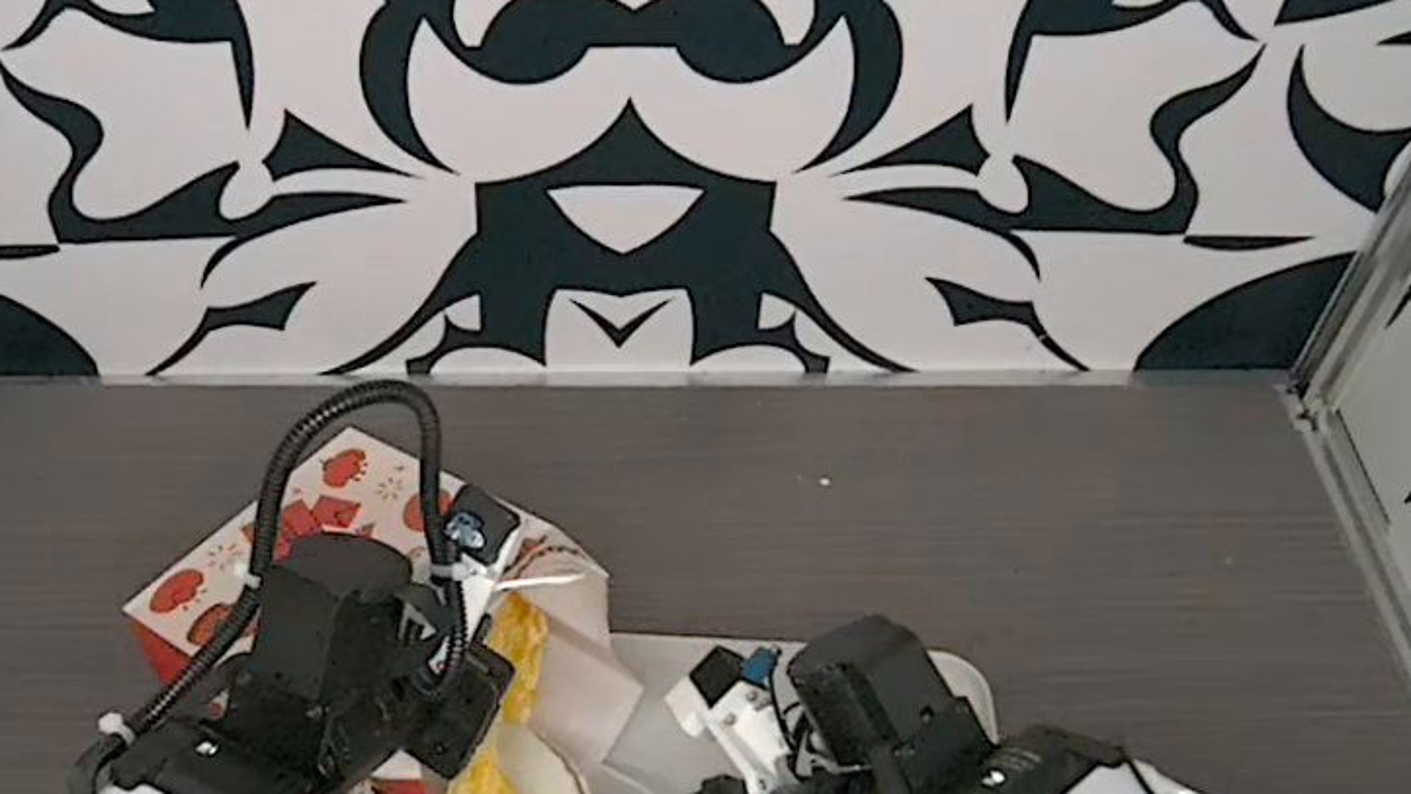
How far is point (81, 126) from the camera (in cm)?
109.0
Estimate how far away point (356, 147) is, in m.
1.11
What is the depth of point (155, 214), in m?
1.14
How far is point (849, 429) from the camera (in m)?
1.27
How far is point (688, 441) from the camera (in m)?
1.27
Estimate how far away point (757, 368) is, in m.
1.26
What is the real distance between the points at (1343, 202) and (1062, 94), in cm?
26.6
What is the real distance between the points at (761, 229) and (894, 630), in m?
0.56
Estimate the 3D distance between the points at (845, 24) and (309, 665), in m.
0.66
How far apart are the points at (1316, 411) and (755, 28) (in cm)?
61.2
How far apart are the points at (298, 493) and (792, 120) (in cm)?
45.6
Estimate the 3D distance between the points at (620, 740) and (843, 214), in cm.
46.7
